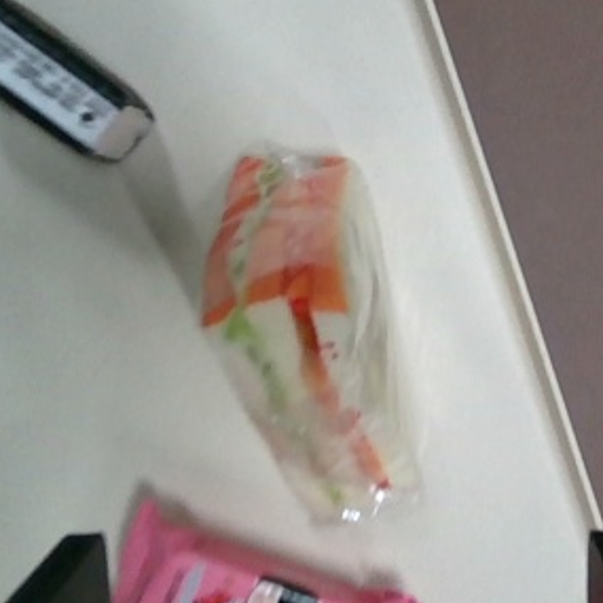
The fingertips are 7.5 inches off the table.
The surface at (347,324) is 4.2 inches above the table.
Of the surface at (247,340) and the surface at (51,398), the surface at (247,340) is higher.
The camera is 13.4 inches above the table.
